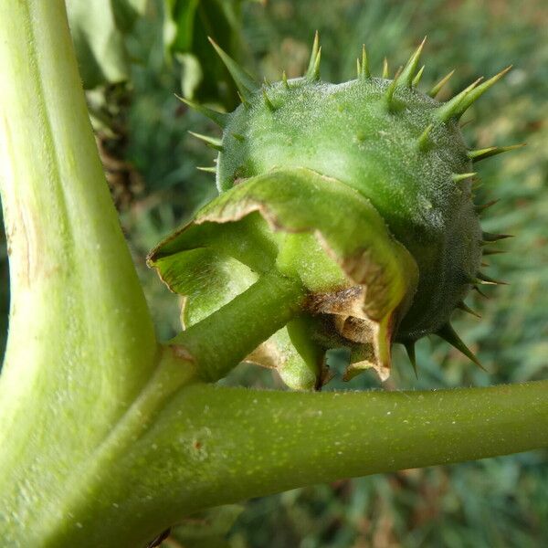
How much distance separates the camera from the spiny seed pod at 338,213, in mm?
139 mm
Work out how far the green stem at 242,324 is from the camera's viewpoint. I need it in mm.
137 mm
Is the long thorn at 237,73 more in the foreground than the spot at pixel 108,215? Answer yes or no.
no
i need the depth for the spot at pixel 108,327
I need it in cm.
12.9 cm
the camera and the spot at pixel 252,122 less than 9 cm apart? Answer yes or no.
no
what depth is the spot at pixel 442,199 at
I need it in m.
0.151 m
